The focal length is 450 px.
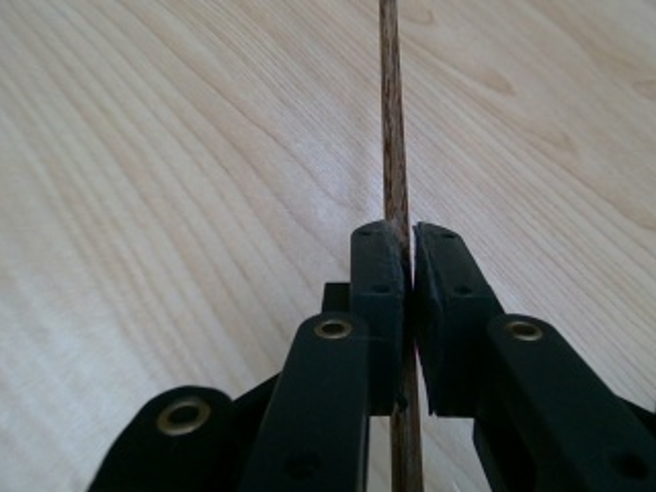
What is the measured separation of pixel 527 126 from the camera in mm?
181

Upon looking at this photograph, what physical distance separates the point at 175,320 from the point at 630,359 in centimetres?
15.5

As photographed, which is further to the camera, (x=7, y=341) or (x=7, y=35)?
(x=7, y=35)

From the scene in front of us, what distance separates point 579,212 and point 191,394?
16.0 centimetres

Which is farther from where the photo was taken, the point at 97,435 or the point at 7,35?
the point at 7,35

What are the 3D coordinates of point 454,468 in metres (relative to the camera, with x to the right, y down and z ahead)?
(0.039, 0.068, 0.132)

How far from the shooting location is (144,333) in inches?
5.68

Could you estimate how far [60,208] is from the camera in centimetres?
15.9

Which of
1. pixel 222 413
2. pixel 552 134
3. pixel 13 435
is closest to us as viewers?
pixel 222 413

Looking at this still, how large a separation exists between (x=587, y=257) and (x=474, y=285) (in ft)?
0.356

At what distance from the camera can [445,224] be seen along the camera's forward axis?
0.533ft

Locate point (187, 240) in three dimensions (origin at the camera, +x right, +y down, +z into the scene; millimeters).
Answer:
(-47, -2, 156)

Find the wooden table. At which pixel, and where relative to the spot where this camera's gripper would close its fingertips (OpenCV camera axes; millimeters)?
(138, 185), offset (-85, -30, 52)

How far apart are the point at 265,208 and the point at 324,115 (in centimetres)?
4.7

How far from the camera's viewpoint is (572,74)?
0.192m

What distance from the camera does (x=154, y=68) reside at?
7.19 inches

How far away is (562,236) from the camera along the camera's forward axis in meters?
0.163

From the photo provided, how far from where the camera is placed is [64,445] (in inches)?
5.18
